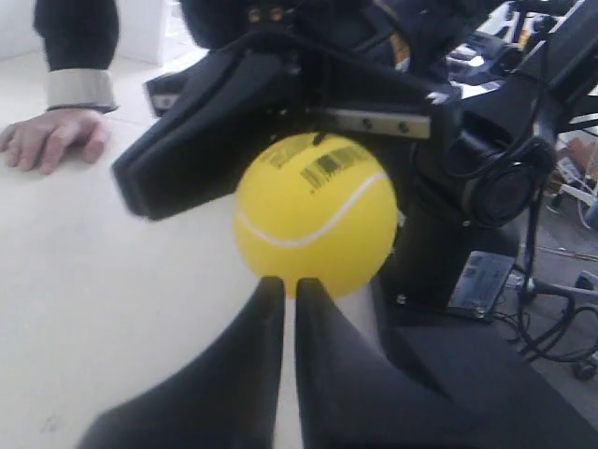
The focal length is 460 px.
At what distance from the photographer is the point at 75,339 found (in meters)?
0.339

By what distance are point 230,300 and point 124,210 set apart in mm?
179

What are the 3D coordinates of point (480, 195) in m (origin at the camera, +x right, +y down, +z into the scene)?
(0.138, -0.006, 0.348)

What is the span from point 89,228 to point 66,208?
47mm

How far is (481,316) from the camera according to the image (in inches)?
16.02

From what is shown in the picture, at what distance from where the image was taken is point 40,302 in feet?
1.195

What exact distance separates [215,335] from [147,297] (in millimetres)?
70

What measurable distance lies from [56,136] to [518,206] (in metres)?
0.514

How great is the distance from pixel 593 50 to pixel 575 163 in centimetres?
300.2

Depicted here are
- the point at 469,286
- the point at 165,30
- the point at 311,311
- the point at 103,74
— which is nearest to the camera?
the point at 311,311

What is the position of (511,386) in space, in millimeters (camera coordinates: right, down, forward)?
(165, 141, 357)

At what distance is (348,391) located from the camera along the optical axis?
0.065 m

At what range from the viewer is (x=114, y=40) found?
26.09 inches

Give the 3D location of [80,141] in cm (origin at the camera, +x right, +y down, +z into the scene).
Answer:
(-28.3, -8.0, 60.6)

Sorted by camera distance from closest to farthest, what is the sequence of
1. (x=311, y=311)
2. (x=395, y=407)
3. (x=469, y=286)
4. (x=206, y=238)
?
(x=395, y=407), (x=311, y=311), (x=469, y=286), (x=206, y=238)

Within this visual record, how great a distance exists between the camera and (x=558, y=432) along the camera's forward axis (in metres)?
0.327

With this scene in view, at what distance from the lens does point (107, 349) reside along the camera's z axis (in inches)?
13.25

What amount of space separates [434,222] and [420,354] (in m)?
0.107

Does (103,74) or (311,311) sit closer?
(311,311)

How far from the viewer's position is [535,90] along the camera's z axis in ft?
1.217

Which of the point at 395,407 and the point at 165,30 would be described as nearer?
the point at 395,407

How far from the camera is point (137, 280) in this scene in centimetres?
40.8
